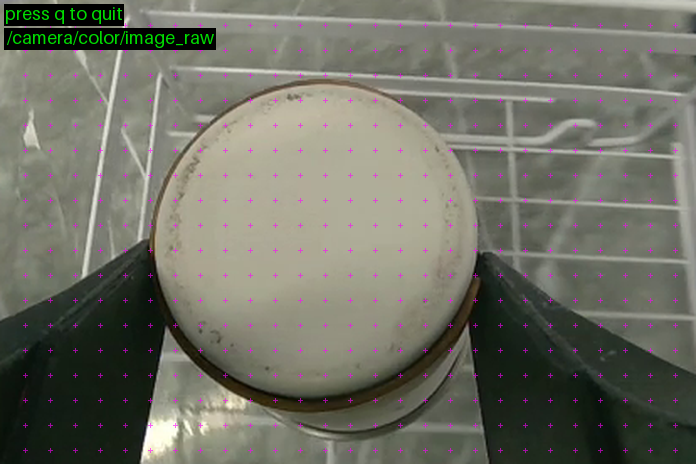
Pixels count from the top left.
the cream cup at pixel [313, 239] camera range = 13.1 centimeters.
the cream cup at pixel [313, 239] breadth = 6.8 centimeters.
